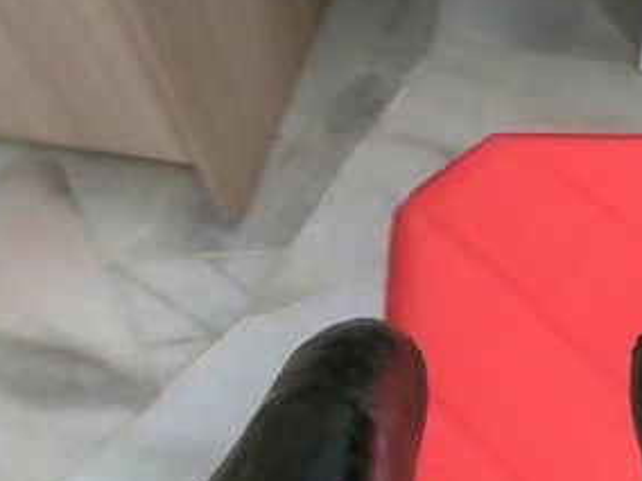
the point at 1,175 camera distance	996 mm.
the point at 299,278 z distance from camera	871 mm.
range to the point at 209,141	825 mm.
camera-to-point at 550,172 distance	348 mm.
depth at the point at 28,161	999 mm.
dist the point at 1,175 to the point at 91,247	141 mm.
